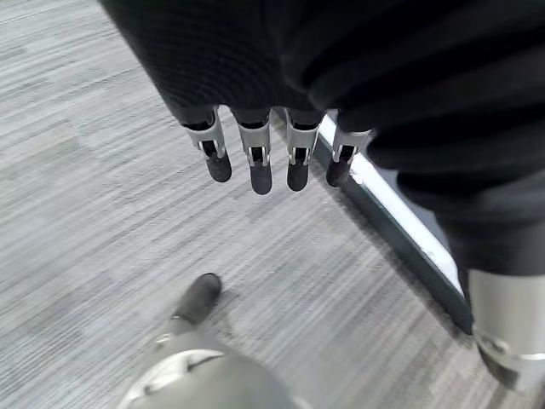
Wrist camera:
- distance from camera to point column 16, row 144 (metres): 0.535
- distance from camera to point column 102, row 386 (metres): 0.474
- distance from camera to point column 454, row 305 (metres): 0.633
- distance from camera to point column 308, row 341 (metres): 0.571
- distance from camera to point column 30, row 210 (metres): 0.512
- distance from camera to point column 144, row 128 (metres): 0.606
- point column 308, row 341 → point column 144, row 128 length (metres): 0.596
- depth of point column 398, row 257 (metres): 0.673
